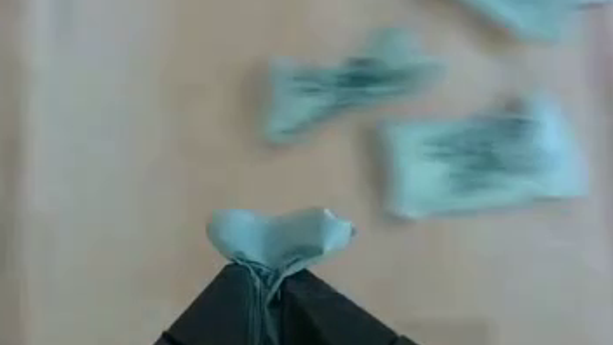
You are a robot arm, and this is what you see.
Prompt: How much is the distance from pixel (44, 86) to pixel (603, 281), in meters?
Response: 0.18 meters

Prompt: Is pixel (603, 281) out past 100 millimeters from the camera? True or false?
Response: True

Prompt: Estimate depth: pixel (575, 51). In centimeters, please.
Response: 20 centimeters

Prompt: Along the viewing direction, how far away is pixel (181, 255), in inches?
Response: 6 inches

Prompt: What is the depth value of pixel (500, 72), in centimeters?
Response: 19 centimeters

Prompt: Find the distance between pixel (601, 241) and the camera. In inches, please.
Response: 7 inches

